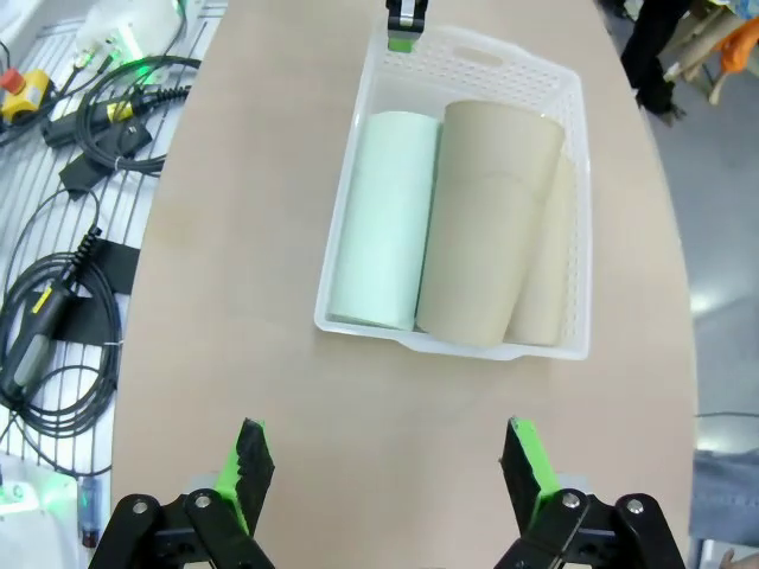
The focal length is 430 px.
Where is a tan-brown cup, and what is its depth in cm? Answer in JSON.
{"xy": [499, 148], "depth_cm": 25.2}
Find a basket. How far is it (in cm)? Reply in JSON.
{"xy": [457, 64], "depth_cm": 37.0}
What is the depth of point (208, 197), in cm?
37.4
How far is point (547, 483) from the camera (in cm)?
9.8
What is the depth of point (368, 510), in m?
0.321
